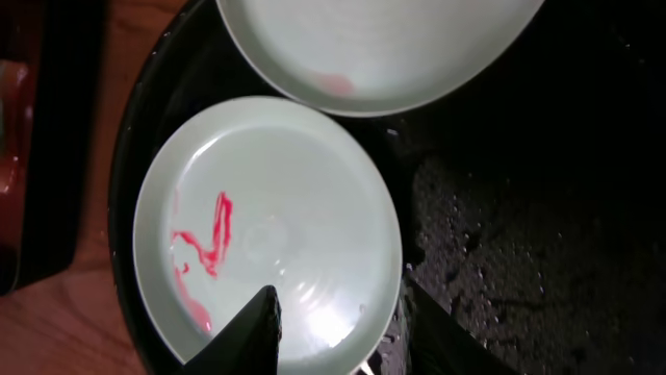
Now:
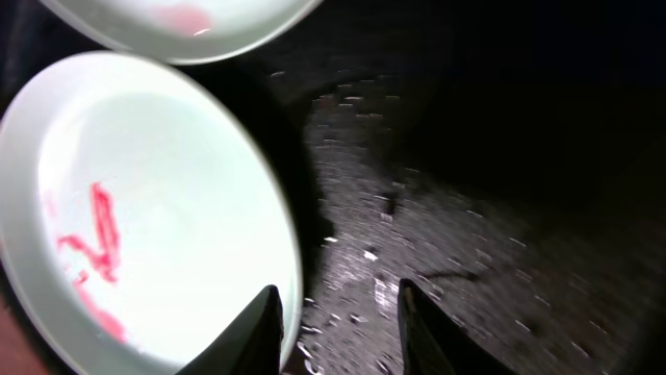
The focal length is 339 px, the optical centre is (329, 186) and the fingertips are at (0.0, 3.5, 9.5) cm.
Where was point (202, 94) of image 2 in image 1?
[343, 135]
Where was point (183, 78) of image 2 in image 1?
[331, 122]
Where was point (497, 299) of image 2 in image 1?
[553, 329]
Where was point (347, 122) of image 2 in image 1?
[446, 176]
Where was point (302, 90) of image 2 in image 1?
[415, 149]
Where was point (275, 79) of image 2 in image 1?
[395, 138]
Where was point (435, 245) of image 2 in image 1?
[505, 278]
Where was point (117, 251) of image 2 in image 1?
[225, 250]
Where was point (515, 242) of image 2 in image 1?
[570, 283]
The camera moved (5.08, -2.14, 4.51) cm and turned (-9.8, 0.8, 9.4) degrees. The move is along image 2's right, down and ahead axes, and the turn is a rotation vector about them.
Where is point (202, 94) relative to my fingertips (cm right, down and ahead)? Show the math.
Match in image 1: (343, 135)
Lens distortion: small
With the camera's turn undone = (343, 135) rotated by (9.8, -0.8, -9.4) degrees = (325, 73)
Parallax in x = 325 - 202 = 123 px
Pixels from centre = 325 - 329 = -4 px
Depth = (focal length * move right - pixels from centre * move ahead) / parallax = (339 * 5.08 - (-4) * 4.51) / 123 = (1722.12 - (-18.04)) / 123 = 1740.16 / 123 = 14.1 cm
Right of the camera = (x - centre x) * depth / focal length = (202 - 329) * 14.1 / 339 = -5.3 cm
Down from the camera = (y - centre y) * depth / focal length = (94 - 186) * 14.1 / 339 = -3.8 cm
Offset = (right, down, depth) - fingertips = (-5.3, -3.8, 14.1) - (0.0, 3.5, 9.5) = (-5.3, -7.3, 4.6) cm
If I closed now, would that point be between the fingertips? no
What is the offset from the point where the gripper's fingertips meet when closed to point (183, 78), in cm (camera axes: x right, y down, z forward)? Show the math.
Match in image 1: (331, 122)
Lens distortion: small
With the camera's turn undone = (331, 122) rotated by (9.8, -0.8, -9.4) degrees = (310, 61)
Parallax in x = 310 - 183 = 127 px
Pixels from centre = 310 - 329 = -19 px
Depth = (focal length * move right - pixels from centre * move ahead) / parallax = (339 * 5.08 - (-19) * 4.51) / 127 = (1722.12 - (-85.69)) / 127 = 1807.81 / 127 = 14.2 cm
Right of the camera = (x - centre x) * depth / focal length = (183 - 329) * 14.2 / 339 = -6.1 cm
Down from the camera = (y - centre y) * depth / focal length = (78 - 186) * 14.2 / 339 = -4.5 cm
Offset = (right, down, depth) - fingertips = (-6.1, -4.5, 14.2) - (0.0, 3.5, 9.5) = (-6.1, -8.0, 4.7) cm
If I closed now, would that point be between the fingertips? no
